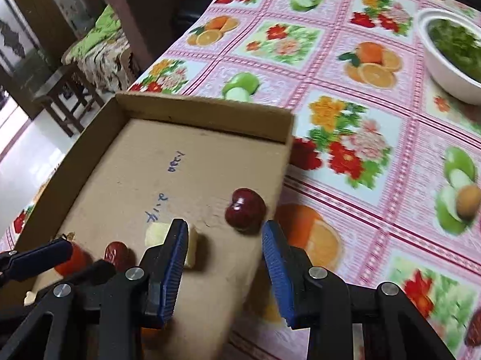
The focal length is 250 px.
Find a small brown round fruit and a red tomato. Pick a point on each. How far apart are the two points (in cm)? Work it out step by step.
Small brown round fruit: at (246, 211), depth: about 16.2 cm
Red tomato: at (79, 258), depth: about 17.3 cm
Gap across the image: about 14.4 cm
Depth gap = 17.3 - 16.2 = 1.1 cm
Distance = sqrt(gap across the image^2 + depth gap^2) = sqrt(14.4^2 + 1.1^2) = 14.4 cm
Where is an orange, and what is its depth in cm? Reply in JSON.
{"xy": [377, 76], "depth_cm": 22.6}
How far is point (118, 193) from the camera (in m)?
0.220
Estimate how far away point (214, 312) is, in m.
0.145
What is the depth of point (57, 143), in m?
1.780
